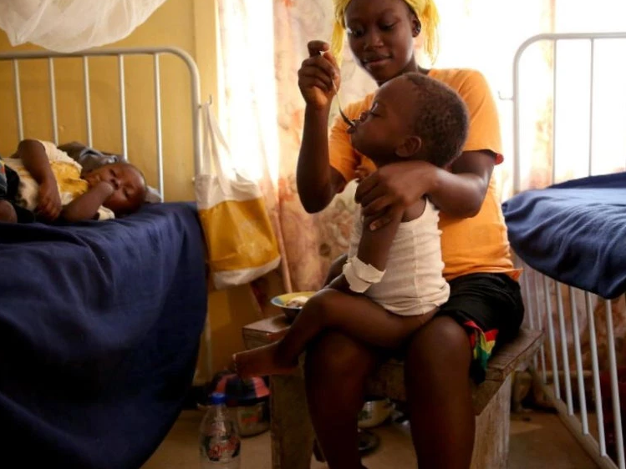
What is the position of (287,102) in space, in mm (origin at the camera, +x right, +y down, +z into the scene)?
(-78, -401, 1721)

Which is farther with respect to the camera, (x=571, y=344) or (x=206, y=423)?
(x=571, y=344)

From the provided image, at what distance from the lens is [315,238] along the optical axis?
1768 mm

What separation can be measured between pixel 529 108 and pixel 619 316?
0.68m

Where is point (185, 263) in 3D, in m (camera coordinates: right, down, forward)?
(-0.36, 0.08, 1.62)

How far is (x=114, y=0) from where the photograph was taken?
4.19 ft

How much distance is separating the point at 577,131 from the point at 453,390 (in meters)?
1.14

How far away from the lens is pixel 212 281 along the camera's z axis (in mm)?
1819

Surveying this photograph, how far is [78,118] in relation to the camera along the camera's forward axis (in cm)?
197

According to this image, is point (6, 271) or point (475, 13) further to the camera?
point (475, 13)

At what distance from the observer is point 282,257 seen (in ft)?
5.76

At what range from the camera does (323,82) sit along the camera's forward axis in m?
1.02

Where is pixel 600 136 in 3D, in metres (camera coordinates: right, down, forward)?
(0.87, -0.30, 1.68)

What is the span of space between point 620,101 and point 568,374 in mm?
854

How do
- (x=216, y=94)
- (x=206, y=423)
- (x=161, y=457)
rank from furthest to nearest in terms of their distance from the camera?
(x=216, y=94) → (x=161, y=457) → (x=206, y=423)

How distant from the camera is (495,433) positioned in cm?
100

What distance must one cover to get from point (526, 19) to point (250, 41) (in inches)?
32.8

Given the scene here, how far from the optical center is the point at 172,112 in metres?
1.92

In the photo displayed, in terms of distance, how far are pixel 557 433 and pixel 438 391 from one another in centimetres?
97

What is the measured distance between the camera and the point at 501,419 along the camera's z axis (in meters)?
1.03

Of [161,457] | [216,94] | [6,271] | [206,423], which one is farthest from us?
[216,94]

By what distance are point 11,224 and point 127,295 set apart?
0.28 metres

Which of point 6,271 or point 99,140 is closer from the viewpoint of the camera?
point 6,271
